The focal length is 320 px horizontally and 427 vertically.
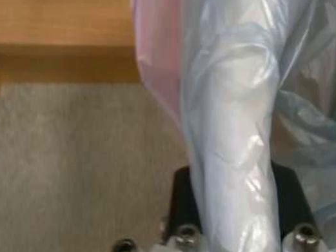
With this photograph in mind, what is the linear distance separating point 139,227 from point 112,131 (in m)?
0.08

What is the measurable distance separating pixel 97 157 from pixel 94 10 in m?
0.11

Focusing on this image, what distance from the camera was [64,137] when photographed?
1.063 feet

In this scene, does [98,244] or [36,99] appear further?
[36,99]

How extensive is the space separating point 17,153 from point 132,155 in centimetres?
10.9

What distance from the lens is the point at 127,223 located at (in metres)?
0.29

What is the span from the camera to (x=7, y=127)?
32.6cm

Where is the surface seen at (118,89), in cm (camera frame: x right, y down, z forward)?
(-5.2, -2.9, 34.8)

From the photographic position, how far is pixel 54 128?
1.076 ft

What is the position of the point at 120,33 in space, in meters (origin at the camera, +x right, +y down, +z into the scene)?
(-0.045, -0.068, 0.322)

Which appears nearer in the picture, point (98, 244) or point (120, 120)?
point (98, 244)

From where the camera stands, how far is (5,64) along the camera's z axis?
0.34 metres

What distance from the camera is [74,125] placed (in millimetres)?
330

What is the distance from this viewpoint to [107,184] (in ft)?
1.01

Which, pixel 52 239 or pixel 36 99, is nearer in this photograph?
pixel 52 239

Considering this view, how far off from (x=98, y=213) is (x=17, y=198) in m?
0.07

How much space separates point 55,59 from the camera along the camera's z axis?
33.4cm
